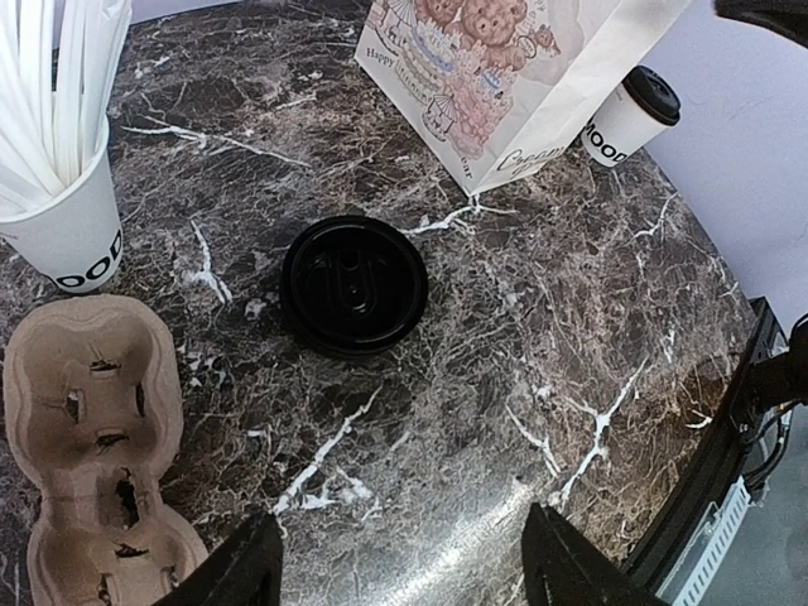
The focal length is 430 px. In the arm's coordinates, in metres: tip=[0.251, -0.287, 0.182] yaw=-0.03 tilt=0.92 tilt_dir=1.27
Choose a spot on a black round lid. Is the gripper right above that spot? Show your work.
Black round lid: at (355, 287)
Going straight down, the gripper lands at: (307, 513)
Offset right in the picture ≈ 0.018 m
Offset up in the picture ≈ 0.139 m
Picture right, in the arm's axes = (cos(yaw), sin(yaw)) = (cos(-0.03), sin(-0.03)) = (1.000, -0.030)
Picture up, in the arm's axes = (-sin(yaw), cos(yaw)) = (0.030, 1.000)
Move = offset right × picture right + offset up × picture up = 0.018 × (1.000, -0.030) + 0.139 × (0.030, 1.000) = (0.022, 0.138) m
Target = tip + move = (0.251, -0.287) + (0.022, 0.138) = (0.273, -0.149) m
Distance to move = √(0.022² + 0.138²) = 0.140 m
Lined up (within 0.02 m)? 0.140 ≥ 0.02, so no
